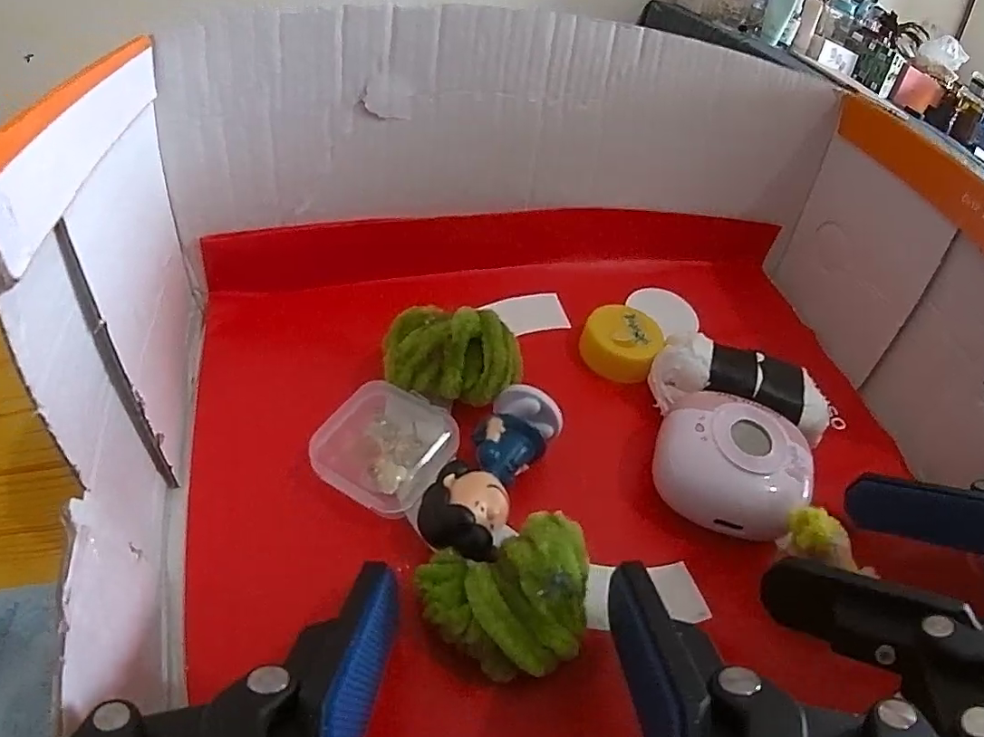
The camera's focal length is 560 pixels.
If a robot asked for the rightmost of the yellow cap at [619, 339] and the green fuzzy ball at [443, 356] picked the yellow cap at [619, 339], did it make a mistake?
No.
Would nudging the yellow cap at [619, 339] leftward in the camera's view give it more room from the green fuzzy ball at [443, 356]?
No.
